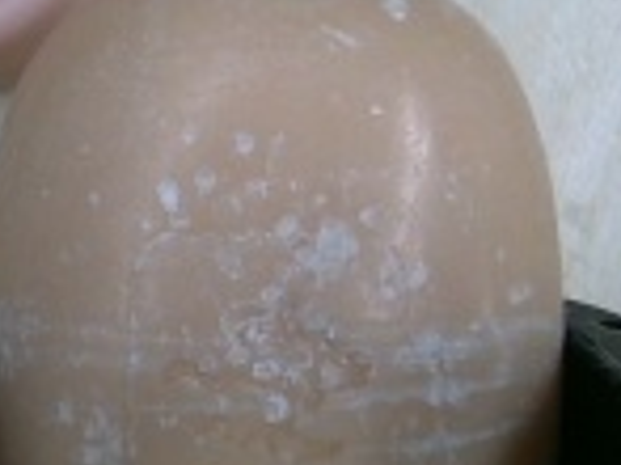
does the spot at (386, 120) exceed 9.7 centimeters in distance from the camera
No.
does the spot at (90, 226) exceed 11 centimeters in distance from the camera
No.
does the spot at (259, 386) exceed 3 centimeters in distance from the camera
Yes.
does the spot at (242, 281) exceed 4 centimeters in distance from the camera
Yes.
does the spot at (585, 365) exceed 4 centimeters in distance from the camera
Yes.
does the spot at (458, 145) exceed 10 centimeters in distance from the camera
No.
